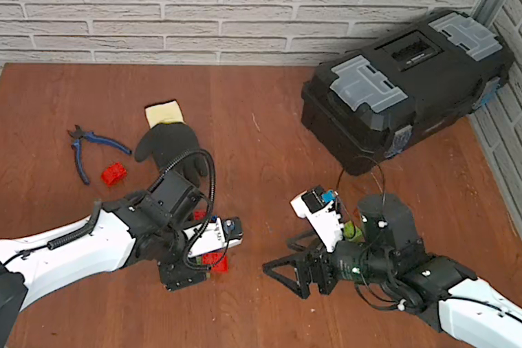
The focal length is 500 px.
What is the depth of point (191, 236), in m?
0.77
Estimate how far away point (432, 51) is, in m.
1.02
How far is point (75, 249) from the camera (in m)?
0.54
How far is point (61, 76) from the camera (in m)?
1.21
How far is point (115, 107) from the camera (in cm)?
115.0
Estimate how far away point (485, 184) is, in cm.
103.1
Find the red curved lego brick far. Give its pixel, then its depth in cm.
(115, 172), 101.8 cm
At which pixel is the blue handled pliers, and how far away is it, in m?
(78, 136), 1.075 m
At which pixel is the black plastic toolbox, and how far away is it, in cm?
(368, 103), 92.7 cm
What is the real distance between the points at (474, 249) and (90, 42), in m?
0.94
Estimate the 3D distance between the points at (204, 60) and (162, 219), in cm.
62.9
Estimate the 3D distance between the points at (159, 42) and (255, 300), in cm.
64.1
